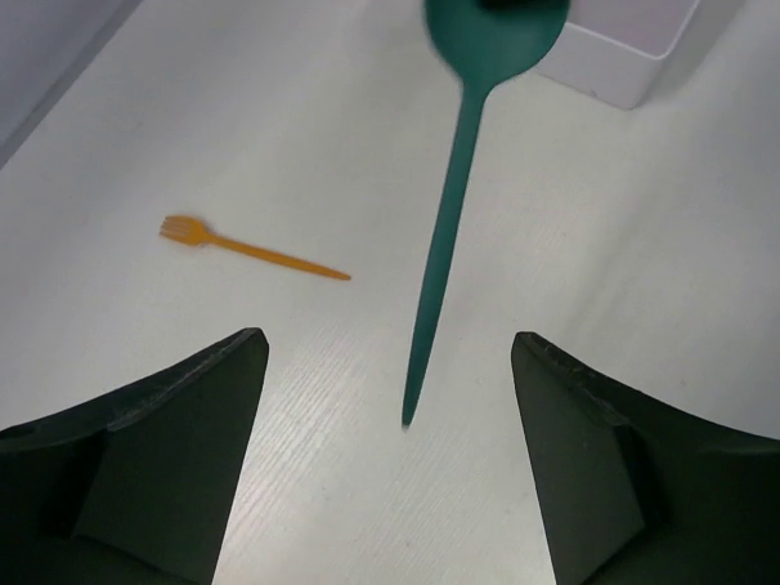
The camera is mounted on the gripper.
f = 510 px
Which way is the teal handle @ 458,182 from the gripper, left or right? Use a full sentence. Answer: In the photo, the teal handle @ 458,182 is found to the right of the gripper.
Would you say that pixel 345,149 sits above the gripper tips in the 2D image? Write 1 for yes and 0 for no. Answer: 1.
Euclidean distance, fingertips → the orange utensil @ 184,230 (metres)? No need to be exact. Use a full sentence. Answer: The distance from the fingertips to the orange utensil @ 184,230 is 0.34 m.
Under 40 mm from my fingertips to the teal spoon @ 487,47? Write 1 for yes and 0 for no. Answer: 0
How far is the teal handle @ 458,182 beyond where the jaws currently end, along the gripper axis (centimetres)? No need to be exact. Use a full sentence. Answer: Only counting the approach direction, the teal handle @ 458,182 is forward of the fingertip plane by 4 cm.
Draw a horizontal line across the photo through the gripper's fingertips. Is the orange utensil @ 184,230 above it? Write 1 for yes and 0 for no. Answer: 1.
